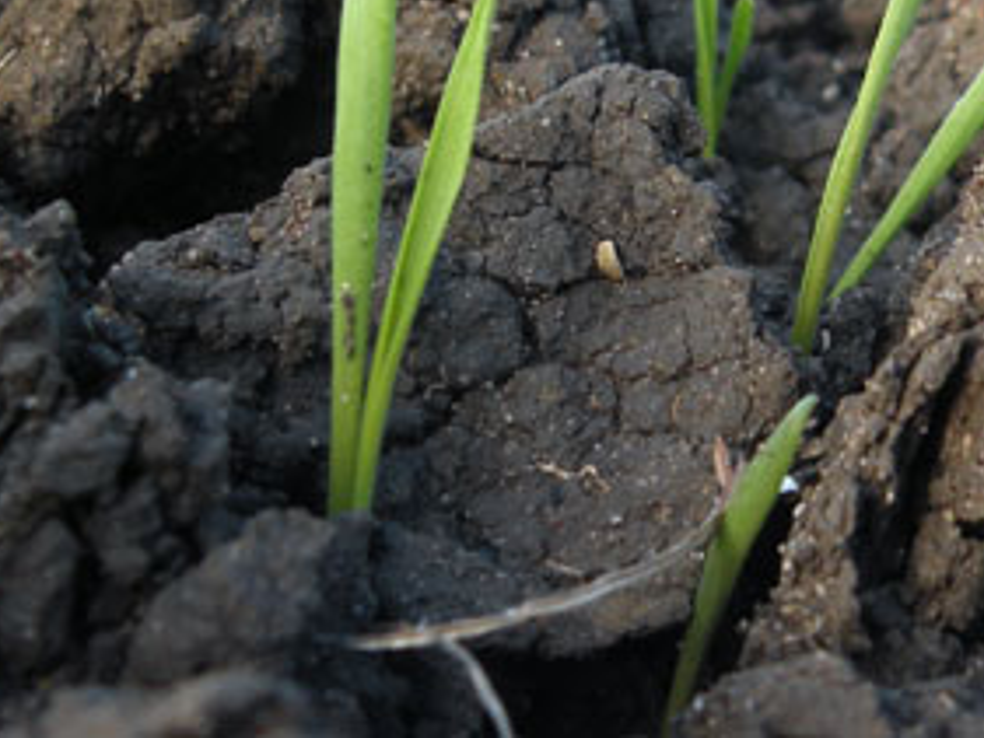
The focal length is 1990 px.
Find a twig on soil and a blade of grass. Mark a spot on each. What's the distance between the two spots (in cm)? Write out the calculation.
Twig on soil: pixel (541, 603), depth ≈ 19.6 cm
Blade of grass: pixel (362, 134), depth ≈ 20.6 cm
Difference across the image ≈ 5.0 cm
Depth difference = 20.6 − 19.6 = 1.0 cm
Distance = √(difference across the image² + depth difference²) = √(5.0² + 1.0²) = 5.1 cm
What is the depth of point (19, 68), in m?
0.28
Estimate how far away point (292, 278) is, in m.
0.23
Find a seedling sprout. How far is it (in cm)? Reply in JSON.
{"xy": [369, 169], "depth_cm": 20.7}
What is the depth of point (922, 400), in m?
0.21
